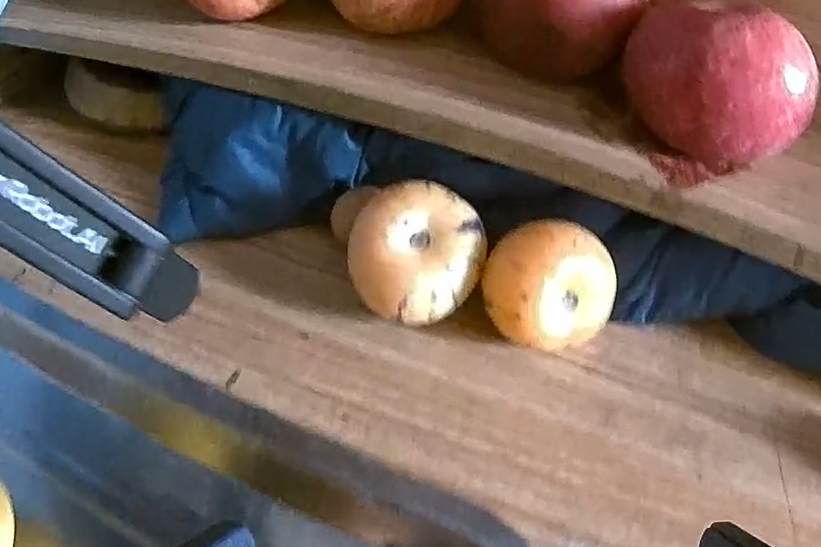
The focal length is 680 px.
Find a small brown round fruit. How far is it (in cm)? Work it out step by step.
Position in the image: (414, 251)
Edge pixels: (397, 320), (434, 184)
Size in pixels = sqrt((434 - 397)^2 + (320 - 184)^2) = 141 px
Real size: about 4.9 cm
Distance from the camera = focal length * real size / size in pixels = 680 * 4.9 / 141 = 23.6 cm
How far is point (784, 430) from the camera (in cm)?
23.6
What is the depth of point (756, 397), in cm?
24.4
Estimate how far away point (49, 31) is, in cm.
25.7
